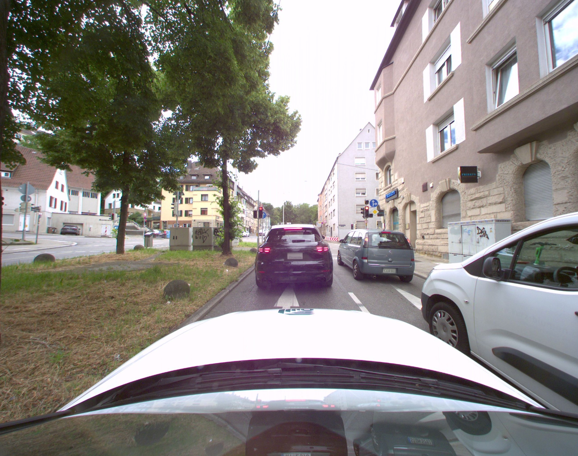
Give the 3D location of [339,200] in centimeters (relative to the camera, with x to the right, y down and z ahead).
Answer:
(784, -444, 3636)

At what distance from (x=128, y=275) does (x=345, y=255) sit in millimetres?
6526

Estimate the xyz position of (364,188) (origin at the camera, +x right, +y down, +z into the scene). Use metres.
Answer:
(11.97, -6.40, 36.22)

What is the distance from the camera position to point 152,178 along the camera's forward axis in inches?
371

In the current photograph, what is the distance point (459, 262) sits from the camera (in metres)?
2.58

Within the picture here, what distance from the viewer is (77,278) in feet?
15.5

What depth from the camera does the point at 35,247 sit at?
1422cm

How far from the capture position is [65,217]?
3389cm

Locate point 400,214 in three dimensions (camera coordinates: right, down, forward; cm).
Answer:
(712, -77, 1431)

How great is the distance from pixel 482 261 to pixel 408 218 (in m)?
12.9

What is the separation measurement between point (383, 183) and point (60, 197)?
49.1 metres

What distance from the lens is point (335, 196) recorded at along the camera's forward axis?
39742 mm

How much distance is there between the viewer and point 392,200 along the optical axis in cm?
1523

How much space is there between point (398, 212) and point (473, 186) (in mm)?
6168

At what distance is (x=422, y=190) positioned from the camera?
1186 cm

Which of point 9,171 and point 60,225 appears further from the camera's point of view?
point 60,225

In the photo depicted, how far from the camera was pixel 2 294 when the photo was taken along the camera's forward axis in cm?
230

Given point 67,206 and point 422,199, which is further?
point 67,206

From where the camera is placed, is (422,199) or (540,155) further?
(422,199)

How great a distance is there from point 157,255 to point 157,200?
2780 millimetres

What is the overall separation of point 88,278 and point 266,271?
400 centimetres

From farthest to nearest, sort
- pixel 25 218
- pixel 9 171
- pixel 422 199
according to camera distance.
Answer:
pixel 25 218 → pixel 422 199 → pixel 9 171

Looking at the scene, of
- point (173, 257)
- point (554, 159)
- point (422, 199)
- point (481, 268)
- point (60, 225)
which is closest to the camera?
point (481, 268)
